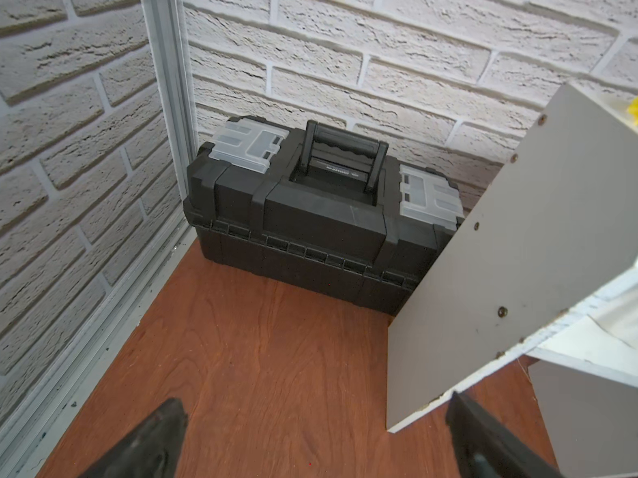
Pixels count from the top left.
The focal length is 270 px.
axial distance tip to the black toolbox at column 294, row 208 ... 0.272 m
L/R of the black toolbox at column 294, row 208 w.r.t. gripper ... left
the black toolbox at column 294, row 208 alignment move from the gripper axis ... 0.034 m to the left; 0.029 m down
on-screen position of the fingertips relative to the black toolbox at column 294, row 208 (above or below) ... below
